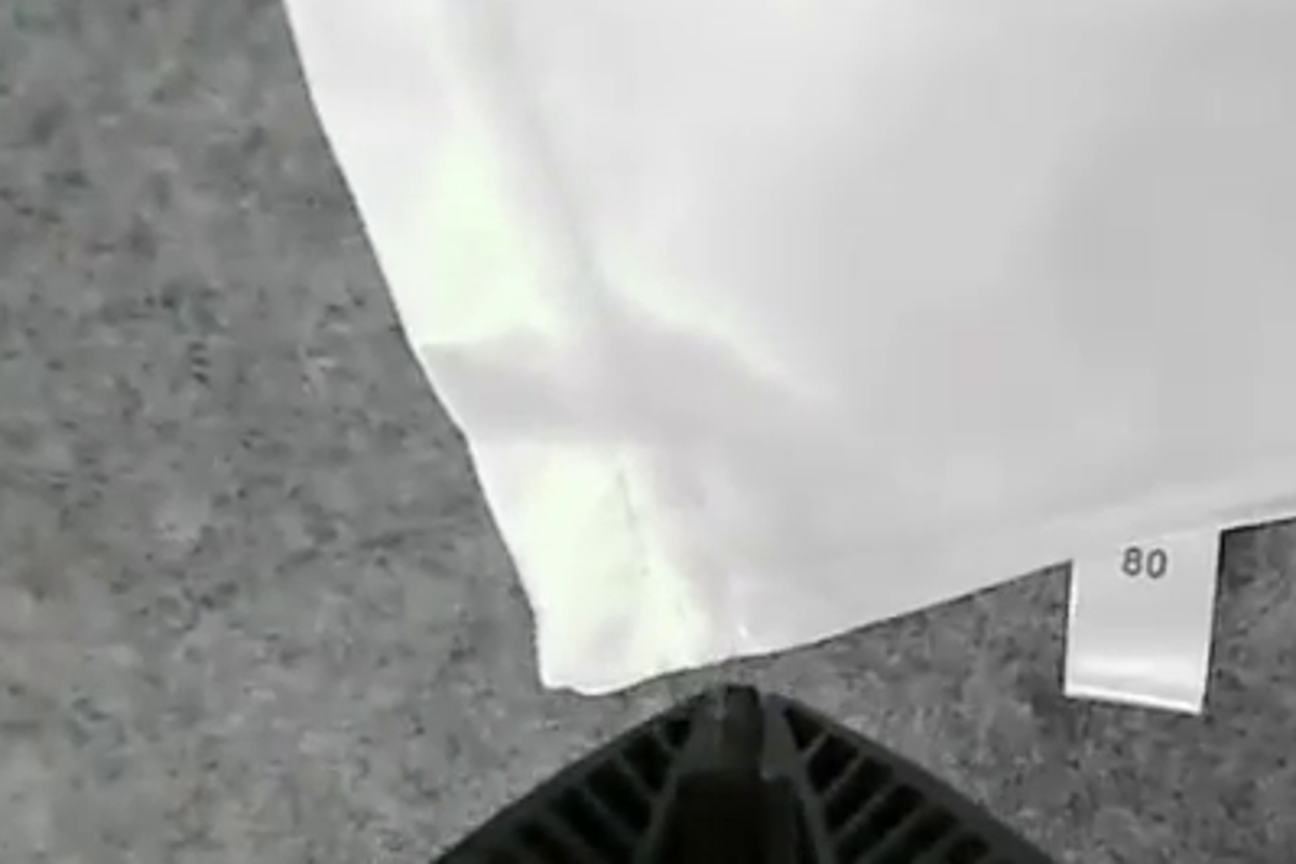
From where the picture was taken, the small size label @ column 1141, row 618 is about 16 cm away.
